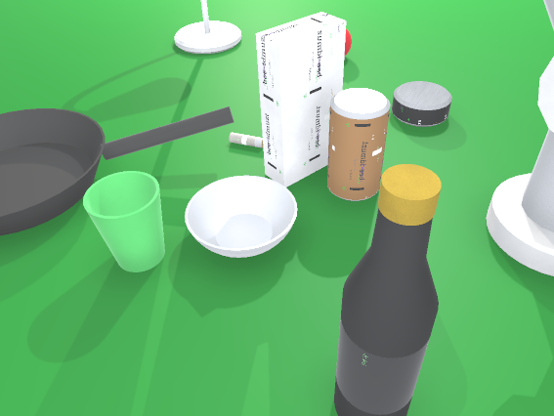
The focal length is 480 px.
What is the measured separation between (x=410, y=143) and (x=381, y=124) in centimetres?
17.5

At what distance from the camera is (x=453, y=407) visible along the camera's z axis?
0.390 m

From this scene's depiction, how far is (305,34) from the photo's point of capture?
0.500 metres

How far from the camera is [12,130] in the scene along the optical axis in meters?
0.692

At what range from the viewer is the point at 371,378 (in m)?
0.318

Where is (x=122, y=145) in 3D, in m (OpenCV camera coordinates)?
(-0.196, -0.080, 0.615)

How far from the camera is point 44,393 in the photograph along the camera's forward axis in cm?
41.5

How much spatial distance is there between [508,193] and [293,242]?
0.247 m

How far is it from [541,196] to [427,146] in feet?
0.689

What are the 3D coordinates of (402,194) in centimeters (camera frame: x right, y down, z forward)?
(6.2, -0.7, 23.6)

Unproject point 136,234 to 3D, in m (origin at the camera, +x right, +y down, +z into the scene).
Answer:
(-0.137, 0.026, 0.471)

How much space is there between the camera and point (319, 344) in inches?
17.28

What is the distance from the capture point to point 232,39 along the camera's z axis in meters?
0.934

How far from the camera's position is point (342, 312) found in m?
0.313

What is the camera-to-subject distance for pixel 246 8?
1.112m

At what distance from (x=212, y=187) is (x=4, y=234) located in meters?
0.247

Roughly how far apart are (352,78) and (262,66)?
34.4 centimetres

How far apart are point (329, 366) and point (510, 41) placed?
79.8 cm
